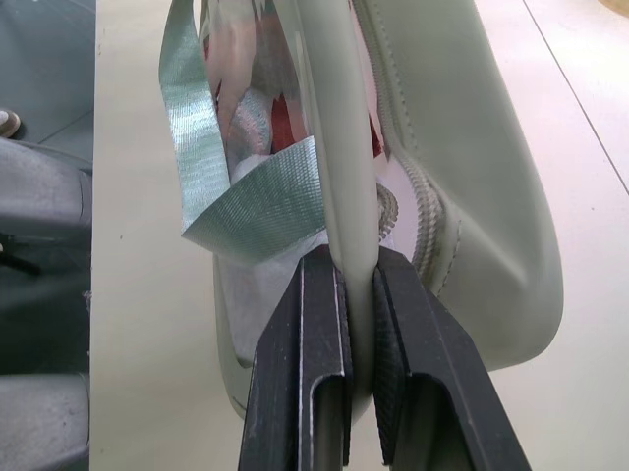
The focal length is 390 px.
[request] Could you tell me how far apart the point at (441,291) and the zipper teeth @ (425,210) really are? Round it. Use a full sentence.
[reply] distance from the point at (441,291) to the zipper teeth @ (425,210) is roughly 2 centimetres
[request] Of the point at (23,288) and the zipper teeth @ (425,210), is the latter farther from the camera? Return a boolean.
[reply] false
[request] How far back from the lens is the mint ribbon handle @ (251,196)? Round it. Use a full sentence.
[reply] From the lens, the mint ribbon handle @ (251,196) is about 11 centimetres away.
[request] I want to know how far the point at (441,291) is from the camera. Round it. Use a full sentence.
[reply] The image puts the point at (441,291) at a depth of 9 centimetres.
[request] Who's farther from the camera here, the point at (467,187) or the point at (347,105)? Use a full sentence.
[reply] Of the point at (467,187) and the point at (347,105), the more remote from the camera is the point at (467,187).
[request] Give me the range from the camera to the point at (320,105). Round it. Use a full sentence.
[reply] The estimated depth of the point at (320,105) from the camera is 8 centimetres.
